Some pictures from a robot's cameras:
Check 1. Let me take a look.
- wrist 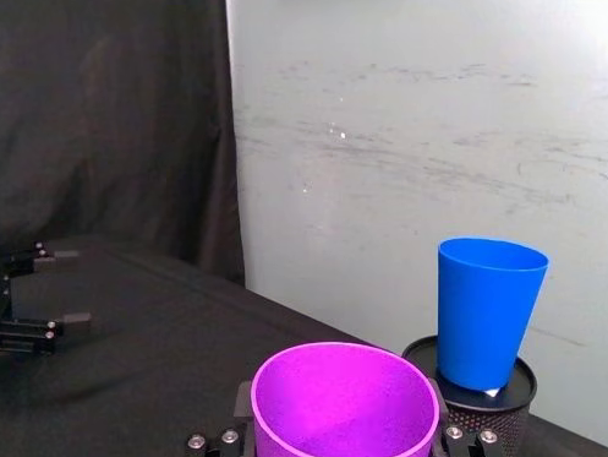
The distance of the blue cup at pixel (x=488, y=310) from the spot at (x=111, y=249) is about 25.6 inches.
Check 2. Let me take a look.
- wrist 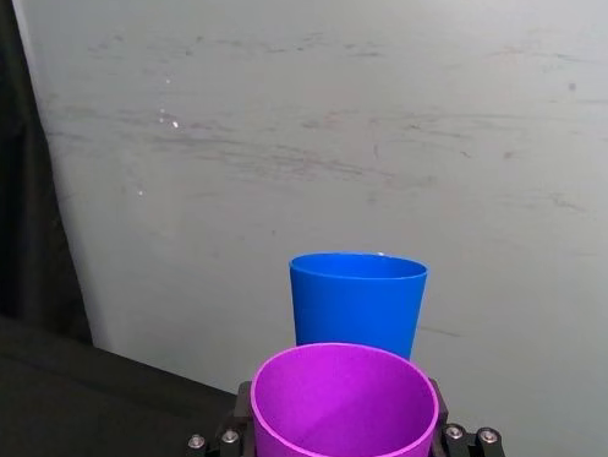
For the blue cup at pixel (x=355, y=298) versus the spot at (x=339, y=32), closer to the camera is the blue cup at pixel (x=355, y=298).
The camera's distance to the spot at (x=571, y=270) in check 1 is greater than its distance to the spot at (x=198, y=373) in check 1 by 6.4 inches.
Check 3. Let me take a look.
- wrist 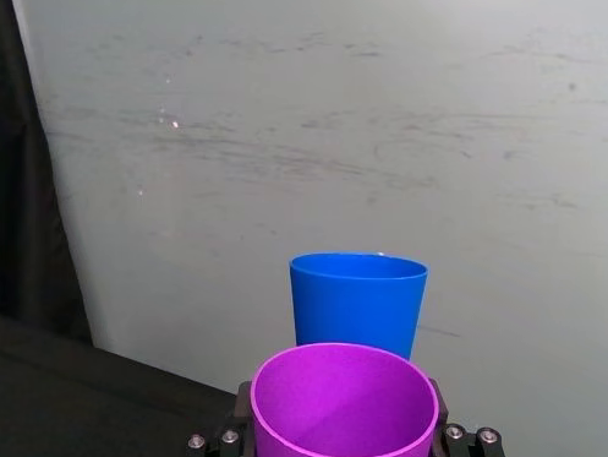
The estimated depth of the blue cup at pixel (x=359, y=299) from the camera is 8.3 inches.
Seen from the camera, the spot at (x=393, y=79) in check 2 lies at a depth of 21.1 inches.
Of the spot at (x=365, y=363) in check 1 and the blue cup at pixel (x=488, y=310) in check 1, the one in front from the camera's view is the spot at (x=365, y=363) in check 1.
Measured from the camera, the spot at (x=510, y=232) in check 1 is 26.2 inches away.
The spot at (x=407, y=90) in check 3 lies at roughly 21.0 inches from the camera.
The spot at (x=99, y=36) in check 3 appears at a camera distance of 28.2 inches.
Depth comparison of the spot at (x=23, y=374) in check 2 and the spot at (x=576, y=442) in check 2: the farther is the spot at (x=576, y=442) in check 2.
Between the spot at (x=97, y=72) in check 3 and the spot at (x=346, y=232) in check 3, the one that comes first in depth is the spot at (x=346, y=232) in check 3.
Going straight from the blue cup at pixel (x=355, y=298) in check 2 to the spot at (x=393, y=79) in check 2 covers 15.2 inches.
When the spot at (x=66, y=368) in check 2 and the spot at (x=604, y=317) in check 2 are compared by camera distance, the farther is the spot at (x=604, y=317) in check 2.
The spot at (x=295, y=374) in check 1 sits 6.0 inches from the camera.
